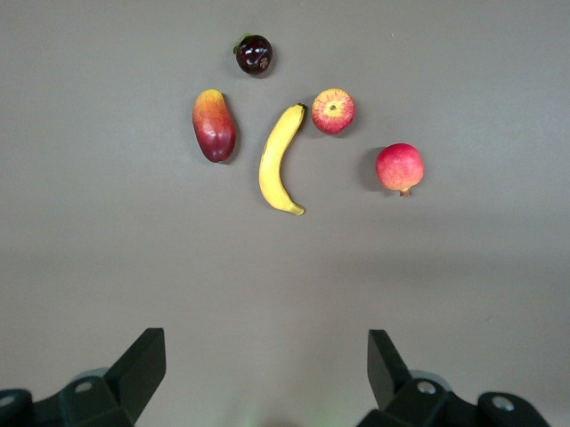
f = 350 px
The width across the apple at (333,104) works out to 7 cm.
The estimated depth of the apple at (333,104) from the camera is 54 cm.
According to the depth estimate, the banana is 60 cm from the camera.
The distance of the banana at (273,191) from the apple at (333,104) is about 17 cm.
